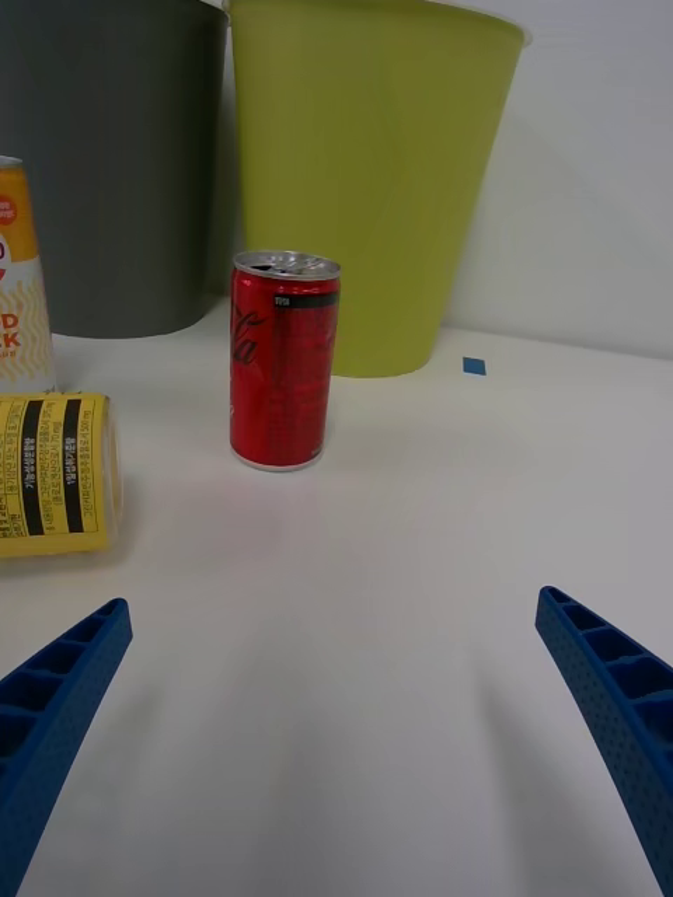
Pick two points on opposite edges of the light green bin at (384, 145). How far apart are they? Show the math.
True size ≈ 16.6 cm
Edges: (243, 188), (478, 188)
Size in pixels = 478 − 243 = 235 px
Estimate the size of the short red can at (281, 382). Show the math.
True size ≈ 11.0 cm
Edges: (278, 469), (287, 253)
Size in pixels = √((287 − 278)² + (469 − 253)²) = 216 px
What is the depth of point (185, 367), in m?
0.40
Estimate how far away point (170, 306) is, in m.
0.45
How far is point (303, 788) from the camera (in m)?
0.16
